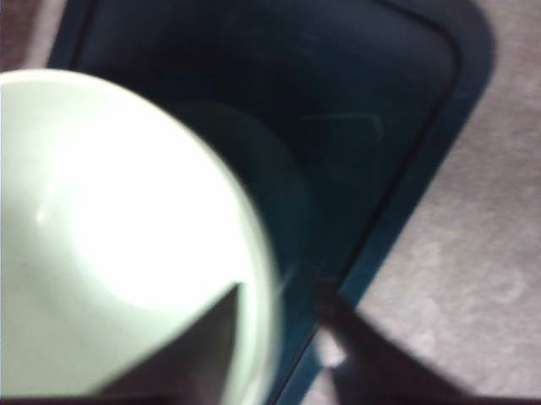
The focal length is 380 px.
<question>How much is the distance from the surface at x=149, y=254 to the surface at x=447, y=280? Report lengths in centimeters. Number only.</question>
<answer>12.4</answer>
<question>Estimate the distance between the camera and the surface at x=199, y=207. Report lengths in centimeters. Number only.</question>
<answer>14.6</answer>
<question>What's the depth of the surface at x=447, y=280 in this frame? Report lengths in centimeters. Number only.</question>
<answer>15.6</answer>
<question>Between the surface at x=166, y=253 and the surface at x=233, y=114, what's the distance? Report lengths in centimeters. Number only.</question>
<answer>6.4</answer>
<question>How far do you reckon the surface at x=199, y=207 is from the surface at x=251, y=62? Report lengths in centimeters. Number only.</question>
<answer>6.0</answer>
